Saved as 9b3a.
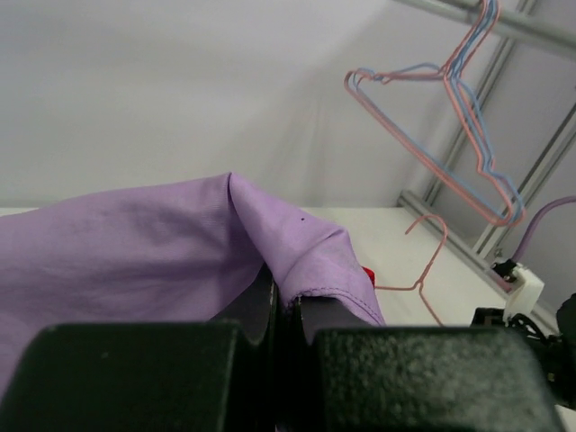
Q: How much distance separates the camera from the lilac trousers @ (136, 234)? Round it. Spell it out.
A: Six inches
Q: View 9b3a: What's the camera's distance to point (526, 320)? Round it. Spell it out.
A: Fifteen inches
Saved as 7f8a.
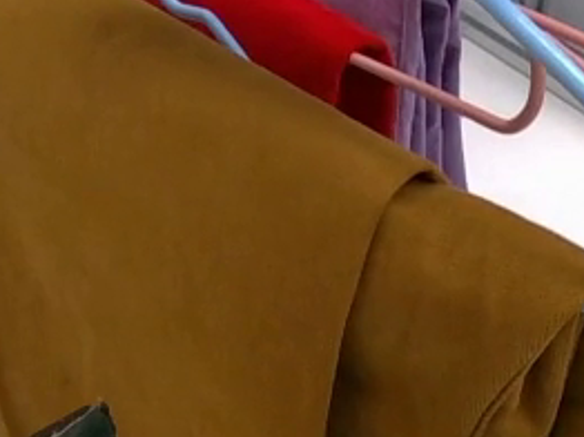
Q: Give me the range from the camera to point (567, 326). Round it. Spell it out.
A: Six inches
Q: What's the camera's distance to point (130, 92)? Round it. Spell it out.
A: Eight inches
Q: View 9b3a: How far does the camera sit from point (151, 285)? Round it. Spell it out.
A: Six inches
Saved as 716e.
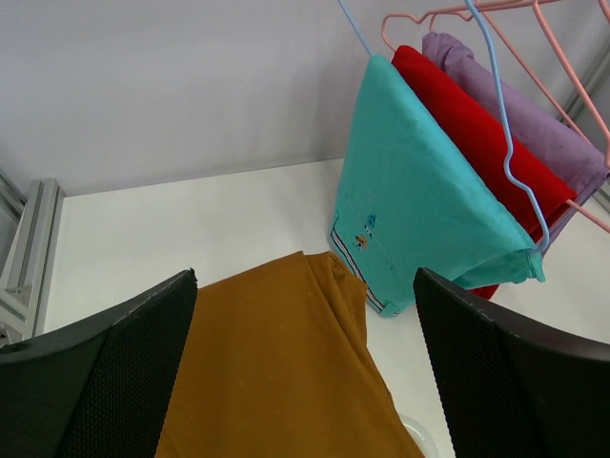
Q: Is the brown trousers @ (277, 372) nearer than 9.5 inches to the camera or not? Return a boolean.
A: False
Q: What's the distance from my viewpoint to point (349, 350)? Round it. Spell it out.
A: Thirteen inches
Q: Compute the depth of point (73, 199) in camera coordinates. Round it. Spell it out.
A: Twenty-seven inches
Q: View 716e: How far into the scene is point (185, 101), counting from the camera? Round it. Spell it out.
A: Twenty-four inches
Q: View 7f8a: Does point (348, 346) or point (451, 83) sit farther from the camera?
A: Point (451, 83)
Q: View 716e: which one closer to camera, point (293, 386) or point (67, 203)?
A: Point (293, 386)
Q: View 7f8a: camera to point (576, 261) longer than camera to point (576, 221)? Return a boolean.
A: False
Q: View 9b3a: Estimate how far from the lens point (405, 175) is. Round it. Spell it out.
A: Forty inches
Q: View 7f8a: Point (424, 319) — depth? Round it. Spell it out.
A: Six inches
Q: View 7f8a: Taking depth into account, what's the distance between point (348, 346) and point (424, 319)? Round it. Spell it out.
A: One inch
